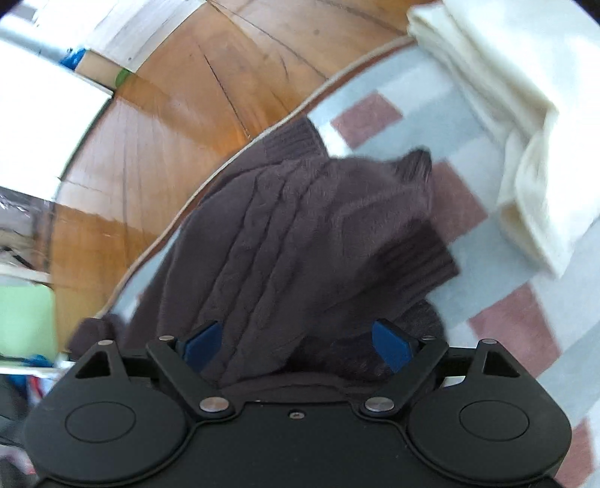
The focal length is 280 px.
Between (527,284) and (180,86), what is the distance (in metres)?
0.77

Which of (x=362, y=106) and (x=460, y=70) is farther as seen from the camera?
(x=362, y=106)

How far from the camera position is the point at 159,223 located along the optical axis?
0.45m

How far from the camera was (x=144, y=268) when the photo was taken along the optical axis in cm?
44.4

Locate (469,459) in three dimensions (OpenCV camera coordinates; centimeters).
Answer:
(3.3, 3.7, 3.5)

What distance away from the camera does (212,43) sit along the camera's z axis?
0.55 meters

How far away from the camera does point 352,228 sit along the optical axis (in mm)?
196

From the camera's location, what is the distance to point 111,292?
0.52 metres

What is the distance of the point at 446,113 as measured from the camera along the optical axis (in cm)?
22.2

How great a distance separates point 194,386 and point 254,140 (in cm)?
35.4

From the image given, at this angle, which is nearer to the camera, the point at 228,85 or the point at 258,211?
the point at 258,211

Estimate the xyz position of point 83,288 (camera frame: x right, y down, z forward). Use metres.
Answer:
(-0.632, 0.081, 0.656)

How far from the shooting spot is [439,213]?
0.703ft

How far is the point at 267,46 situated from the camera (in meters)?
0.41

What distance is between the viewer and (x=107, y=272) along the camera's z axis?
551mm

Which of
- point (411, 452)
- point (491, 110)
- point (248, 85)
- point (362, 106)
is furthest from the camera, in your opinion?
point (248, 85)

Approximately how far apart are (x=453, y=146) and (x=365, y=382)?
0.732ft

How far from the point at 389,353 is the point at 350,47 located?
401 millimetres

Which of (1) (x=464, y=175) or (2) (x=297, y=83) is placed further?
(2) (x=297, y=83)

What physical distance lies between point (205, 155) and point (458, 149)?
0.37 meters

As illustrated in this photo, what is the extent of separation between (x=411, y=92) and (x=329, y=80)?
0.12 meters

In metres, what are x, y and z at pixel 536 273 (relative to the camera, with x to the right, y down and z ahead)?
(0.192, 0.009, 0.162)

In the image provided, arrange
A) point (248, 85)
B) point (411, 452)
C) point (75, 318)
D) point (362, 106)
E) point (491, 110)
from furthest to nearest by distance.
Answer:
point (75, 318) > point (248, 85) > point (362, 106) > point (491, 110) > point (411, 452)
